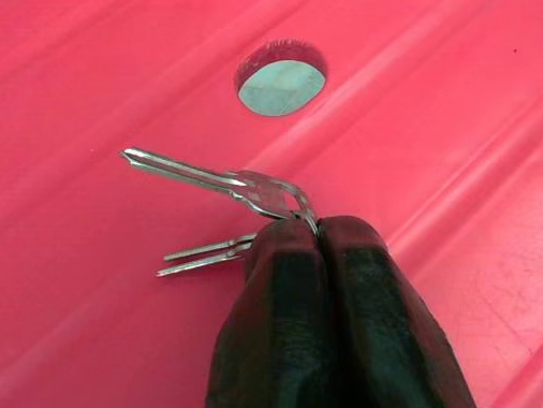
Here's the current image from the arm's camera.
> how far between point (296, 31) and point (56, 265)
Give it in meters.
Roughly 0.101 m in a straight line.
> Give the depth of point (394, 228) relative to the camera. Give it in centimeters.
Estimated at 11.2 cm.
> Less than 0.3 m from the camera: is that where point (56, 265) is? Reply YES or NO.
YES.
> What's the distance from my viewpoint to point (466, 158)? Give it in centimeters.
It's about 11.8 cm away.
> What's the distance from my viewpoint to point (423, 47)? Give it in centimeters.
Maybe 13.4 cm.
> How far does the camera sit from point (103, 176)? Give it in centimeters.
Somewhere near 12.6 cm.
